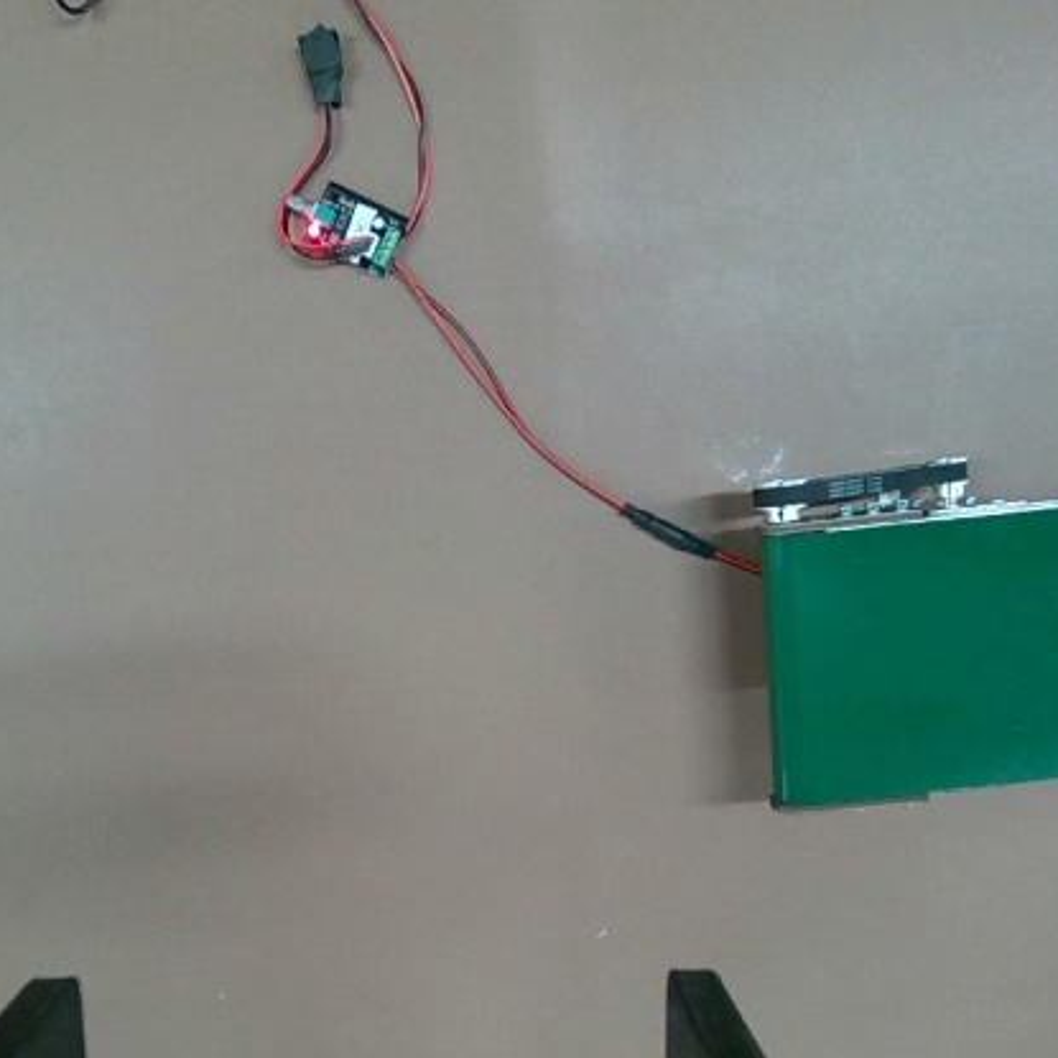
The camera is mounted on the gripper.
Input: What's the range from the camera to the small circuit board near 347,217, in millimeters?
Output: 540 millimeters
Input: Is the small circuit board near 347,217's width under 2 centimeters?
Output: no
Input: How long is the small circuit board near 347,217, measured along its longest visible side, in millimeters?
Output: 49 millimeters
